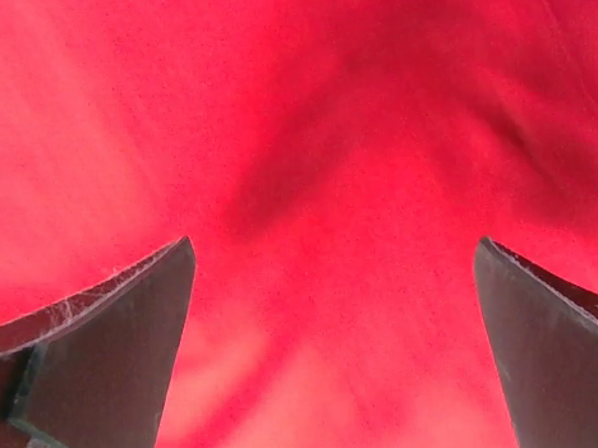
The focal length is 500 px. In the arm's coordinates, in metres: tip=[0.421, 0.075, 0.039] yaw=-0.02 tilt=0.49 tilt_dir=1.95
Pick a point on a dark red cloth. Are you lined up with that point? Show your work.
Dark red cloth: pixel (334, 81)
Going straight down, the gripper lands at: (346, 218)
Gap right in the image ≈ -0.003 m
Gap up in the image ≈ 0.047 m
Image right, in the arm's axes = (cos(yaw), sin(yaw)) = (cos(-0.02), sin(-0.02)) = (1.000, -0.020)
Image up, in the arm's axes = (-sin(yaw), cos(yaw)) = (0.020, 1.000)
Move = gap right * image right + gap up * image up = -0.003 * (1.000, -0.020) + 0.047 * (0.020, 1.000) = (-0.002, 0.047) m
Goal = tip + move = (0.421, 0.075) + (-0.002, 0.047) = (0.419, 0.122) m
Length of the move = sqrt((-0.002)^2 + 0.047^2) = 0.047 m
Lined up (within 0.02 m)? 0.047 >= 0.02, so no
